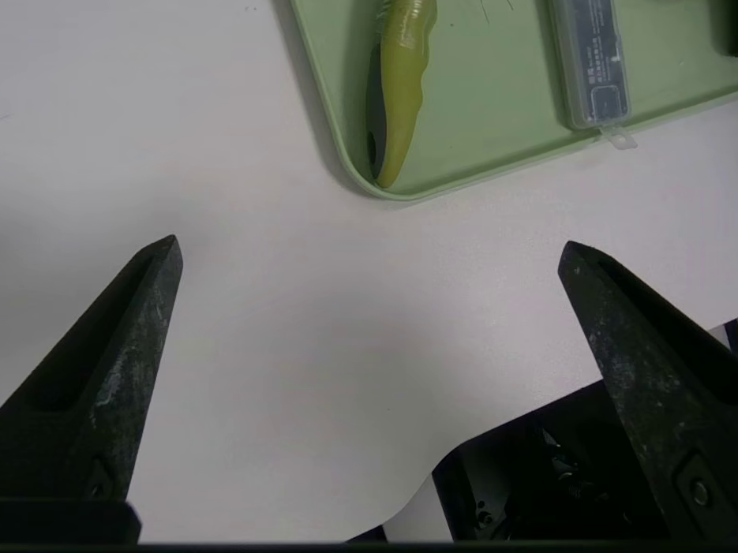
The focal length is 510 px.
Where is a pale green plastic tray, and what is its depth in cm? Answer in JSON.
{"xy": [490, 129], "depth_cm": 29.0}
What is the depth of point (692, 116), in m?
0.327
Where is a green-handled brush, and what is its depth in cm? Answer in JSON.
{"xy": [398, 62], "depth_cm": 24.8}
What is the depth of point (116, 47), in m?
0.246
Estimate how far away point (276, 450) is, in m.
0.269
